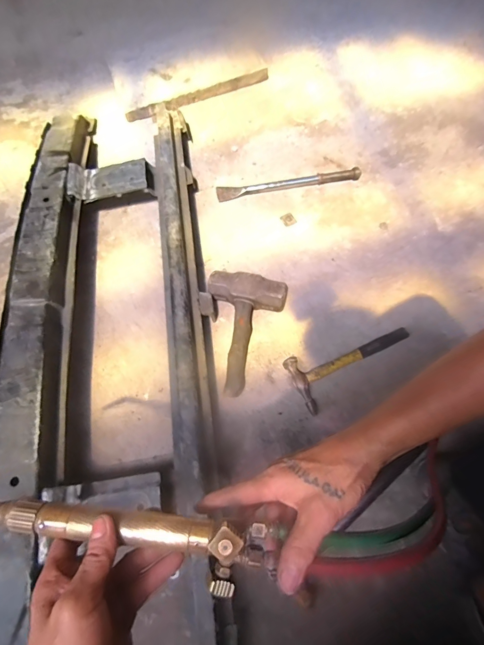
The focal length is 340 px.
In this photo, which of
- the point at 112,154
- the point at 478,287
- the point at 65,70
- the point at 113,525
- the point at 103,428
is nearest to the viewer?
the point at 113,525

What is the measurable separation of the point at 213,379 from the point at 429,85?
1.020 m

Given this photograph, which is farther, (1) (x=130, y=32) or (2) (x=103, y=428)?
(1) (x=130, y=32)

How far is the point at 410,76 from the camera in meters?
0.980

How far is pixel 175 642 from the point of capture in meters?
0.498

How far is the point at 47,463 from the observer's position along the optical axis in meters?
0.529

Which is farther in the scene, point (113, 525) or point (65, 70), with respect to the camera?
point (65, 70)

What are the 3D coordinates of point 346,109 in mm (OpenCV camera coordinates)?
(289, -591, 937)

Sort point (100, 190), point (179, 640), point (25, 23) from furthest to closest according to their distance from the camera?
1. point (25, 23)
2. point (100, 190)
3. point (179, 640)

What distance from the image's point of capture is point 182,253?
684 millimetres

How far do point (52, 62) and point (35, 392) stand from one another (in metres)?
1.177

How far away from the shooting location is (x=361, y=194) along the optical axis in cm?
81.7

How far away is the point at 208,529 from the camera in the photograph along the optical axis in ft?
0.945

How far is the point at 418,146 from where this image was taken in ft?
2.862

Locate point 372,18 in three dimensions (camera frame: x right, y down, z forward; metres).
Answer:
(0.431, -1.006, 1.119)

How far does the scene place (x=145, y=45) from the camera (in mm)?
1055

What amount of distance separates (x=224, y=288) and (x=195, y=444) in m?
0.304

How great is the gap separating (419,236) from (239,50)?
0.801 m

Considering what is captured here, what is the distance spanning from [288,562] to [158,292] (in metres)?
0.577

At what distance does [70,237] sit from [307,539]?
70.9 cm

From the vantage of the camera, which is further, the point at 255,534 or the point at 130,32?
the point at 130,32

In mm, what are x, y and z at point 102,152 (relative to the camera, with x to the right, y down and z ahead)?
(-388, -473, 942)

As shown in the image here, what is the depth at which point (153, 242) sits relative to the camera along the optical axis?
0.792 m
